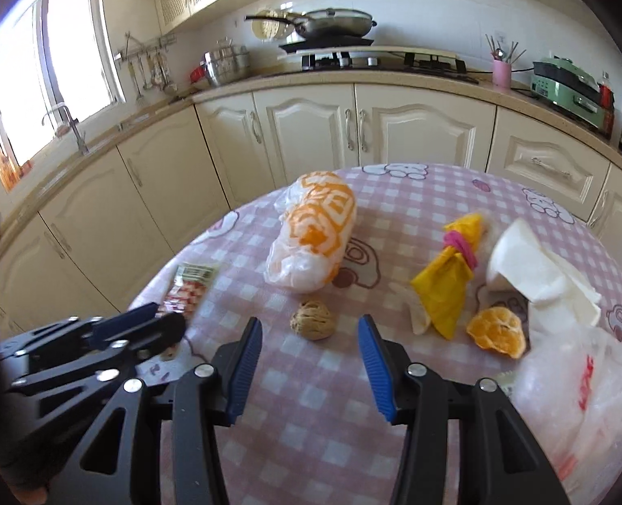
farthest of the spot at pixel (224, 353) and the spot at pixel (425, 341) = The spot at pixel (425, 341).
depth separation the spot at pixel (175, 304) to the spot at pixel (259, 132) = 76.8 cm.
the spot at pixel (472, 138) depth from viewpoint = 51.9 cm.
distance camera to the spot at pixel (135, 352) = 9.2 cm.
